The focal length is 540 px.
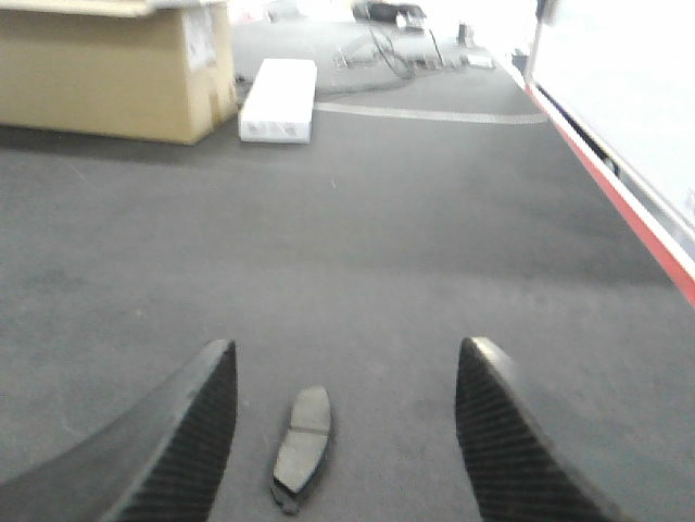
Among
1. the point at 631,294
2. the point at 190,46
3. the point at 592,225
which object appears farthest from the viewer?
the point at 190,46

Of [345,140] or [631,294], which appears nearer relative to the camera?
[631,294]

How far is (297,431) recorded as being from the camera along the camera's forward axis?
422 mm

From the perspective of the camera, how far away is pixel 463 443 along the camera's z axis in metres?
0.113

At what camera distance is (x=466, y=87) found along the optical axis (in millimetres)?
1583

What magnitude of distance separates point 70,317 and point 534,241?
581 millimetres

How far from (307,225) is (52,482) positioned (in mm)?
702

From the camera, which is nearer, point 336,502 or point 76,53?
point 336,502

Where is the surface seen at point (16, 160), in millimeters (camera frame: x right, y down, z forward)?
(-572, -145, 933)

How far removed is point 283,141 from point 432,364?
688 millimetres

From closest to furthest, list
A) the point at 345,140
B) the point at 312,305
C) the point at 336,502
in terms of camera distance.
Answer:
1. the point at 336,502
2. the point at 312,305
3. the point at 345,140

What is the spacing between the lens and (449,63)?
192.7cm

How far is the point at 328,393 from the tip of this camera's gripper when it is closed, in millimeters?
369

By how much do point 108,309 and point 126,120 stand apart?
58.3 cm

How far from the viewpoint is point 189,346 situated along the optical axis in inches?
20.57

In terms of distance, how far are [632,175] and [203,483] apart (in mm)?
977

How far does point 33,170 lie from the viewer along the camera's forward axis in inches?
35.33

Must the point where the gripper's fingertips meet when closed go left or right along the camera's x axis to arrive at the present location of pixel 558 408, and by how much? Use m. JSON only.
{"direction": "right", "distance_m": 0.034}

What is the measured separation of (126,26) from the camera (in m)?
0.937

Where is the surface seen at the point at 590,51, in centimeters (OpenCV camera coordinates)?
(53.4, -42.7, 119.9)

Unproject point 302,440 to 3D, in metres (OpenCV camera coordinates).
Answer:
(-0.035, 0.150, 0.413)

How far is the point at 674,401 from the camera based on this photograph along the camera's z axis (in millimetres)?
481

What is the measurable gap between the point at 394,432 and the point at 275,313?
195 millimetres

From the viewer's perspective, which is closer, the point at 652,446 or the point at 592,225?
the point at 652,446

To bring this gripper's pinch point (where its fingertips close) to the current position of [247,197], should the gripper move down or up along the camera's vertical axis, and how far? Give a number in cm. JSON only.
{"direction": "up", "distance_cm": 10.4}

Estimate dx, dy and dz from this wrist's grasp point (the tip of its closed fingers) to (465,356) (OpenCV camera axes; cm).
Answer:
(2.5, -0.6, -0.3)

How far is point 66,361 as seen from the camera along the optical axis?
1.629 feet
